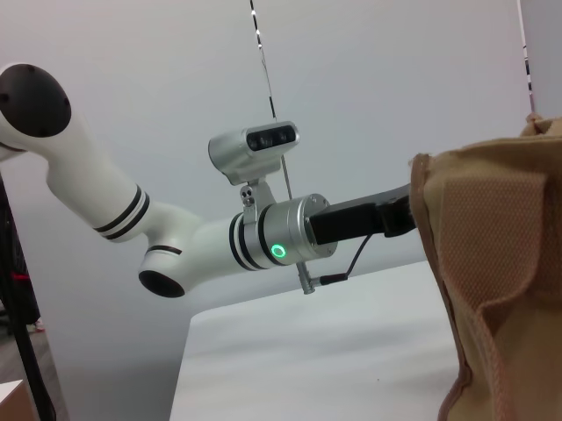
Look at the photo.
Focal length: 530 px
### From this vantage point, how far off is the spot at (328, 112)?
82.7 centimetres

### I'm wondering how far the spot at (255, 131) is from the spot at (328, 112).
35.4 centimetres

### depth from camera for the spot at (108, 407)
84.0 centimetres

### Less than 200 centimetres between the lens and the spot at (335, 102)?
yes

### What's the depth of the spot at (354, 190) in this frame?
84.7 centimetres

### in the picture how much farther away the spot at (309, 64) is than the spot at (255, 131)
31.9 centimetres

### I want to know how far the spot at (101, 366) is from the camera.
83.0 centimetres

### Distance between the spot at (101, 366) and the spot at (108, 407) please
6.9 centimetres

